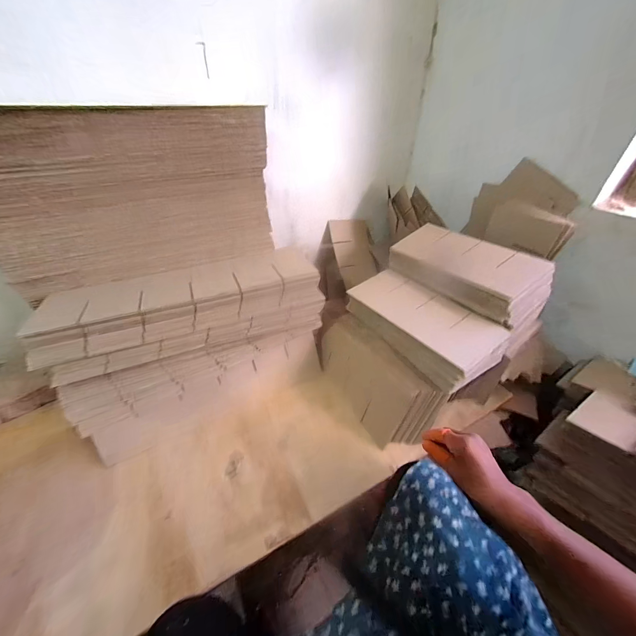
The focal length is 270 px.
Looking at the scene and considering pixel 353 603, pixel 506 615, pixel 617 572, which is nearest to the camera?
pixel 617 572

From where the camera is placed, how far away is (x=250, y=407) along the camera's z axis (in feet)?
2.387

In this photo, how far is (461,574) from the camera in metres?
0.377

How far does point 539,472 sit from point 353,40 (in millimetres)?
1172

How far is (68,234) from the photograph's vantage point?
0.560m

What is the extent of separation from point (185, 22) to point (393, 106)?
62.5 centimetres

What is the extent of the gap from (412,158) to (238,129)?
2.259ft

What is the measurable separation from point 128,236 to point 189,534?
2.074 feet

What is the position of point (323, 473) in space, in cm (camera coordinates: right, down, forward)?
(1.2, 34.4, 60.1)

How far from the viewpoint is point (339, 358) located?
755 millimetres

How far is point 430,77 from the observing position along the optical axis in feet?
2.870

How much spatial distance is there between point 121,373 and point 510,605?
2.450 ft

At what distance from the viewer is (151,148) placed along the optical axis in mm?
549

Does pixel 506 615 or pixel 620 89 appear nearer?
pixel 506 615

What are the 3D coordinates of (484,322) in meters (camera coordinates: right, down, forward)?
(0.382, 0.010, 0.625)

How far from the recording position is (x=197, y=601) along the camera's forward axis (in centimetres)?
43.0

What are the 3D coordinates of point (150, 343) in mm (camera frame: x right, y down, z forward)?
(-351, 53, 569)

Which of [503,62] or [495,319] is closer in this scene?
[495,319]

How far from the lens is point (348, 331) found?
2.510ft

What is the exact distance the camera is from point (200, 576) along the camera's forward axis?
46.7 cm

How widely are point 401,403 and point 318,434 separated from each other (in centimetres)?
21.9

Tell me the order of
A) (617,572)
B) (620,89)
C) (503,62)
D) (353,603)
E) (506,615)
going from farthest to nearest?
1. (503,62)
2. (620,89)
3. (353,603)
4. (506,615)
5. (617,572)

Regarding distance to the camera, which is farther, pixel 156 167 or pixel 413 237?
pixel 413 237
